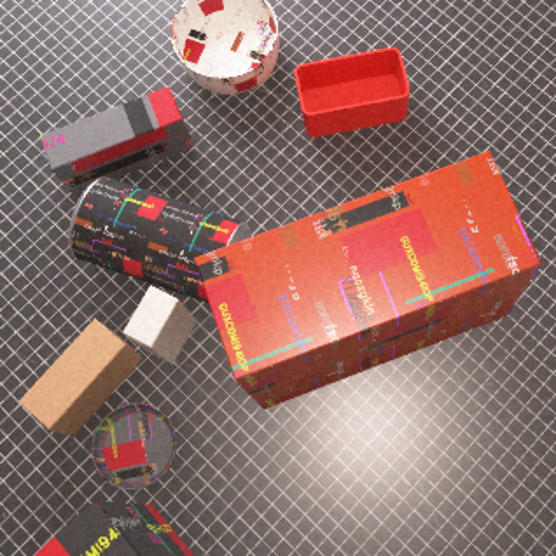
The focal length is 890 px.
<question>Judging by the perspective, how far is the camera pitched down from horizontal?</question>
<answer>74 deg</answer>
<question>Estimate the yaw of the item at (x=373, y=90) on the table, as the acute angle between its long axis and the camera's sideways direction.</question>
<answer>10 deg</answer>
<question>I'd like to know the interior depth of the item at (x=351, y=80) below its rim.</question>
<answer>4.1 cm</answer>
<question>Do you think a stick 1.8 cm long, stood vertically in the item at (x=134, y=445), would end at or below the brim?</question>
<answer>No</answer>
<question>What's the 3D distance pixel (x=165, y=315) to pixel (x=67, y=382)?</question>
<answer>8.3 cm</answer>
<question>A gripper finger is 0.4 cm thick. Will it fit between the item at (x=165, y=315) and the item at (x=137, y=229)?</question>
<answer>Yes</answer>
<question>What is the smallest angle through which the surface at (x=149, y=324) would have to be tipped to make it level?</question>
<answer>1 deg</answer>
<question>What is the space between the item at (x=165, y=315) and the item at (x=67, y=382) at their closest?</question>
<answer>0.5 cm</answer>
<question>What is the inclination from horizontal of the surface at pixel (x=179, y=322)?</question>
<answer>90 deg</answer>
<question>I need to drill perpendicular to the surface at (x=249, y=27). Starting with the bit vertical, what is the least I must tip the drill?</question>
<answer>0 deg</answer>
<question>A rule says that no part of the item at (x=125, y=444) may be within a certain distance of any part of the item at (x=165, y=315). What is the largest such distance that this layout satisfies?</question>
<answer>3.4 cm</answer>
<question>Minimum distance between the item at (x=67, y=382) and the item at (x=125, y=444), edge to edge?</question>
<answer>1.3 cm</answer>
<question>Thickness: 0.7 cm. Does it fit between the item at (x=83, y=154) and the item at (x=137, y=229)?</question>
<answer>Yes</answer>
